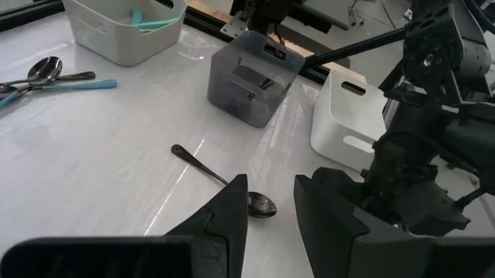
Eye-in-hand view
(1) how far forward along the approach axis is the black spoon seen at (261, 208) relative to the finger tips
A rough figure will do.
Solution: 17 centimetres forward.
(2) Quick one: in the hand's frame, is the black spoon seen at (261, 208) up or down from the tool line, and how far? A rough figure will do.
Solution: 13 centimetres down.
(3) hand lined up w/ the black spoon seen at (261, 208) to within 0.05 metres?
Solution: no
